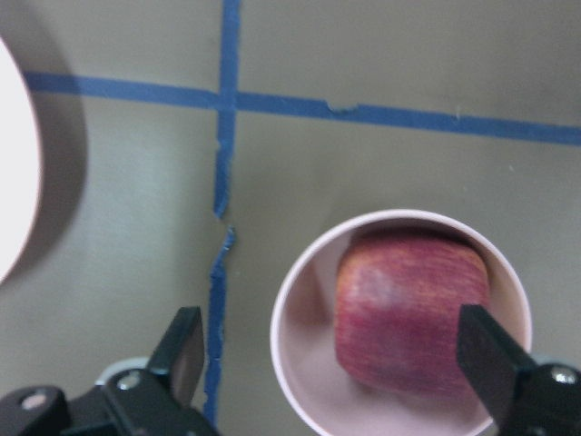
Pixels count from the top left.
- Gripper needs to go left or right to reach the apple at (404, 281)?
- Right.
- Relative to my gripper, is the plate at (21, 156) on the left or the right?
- Left.
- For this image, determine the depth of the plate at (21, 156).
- 211 millimeters.
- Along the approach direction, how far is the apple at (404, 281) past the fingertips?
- 20 millimeters.
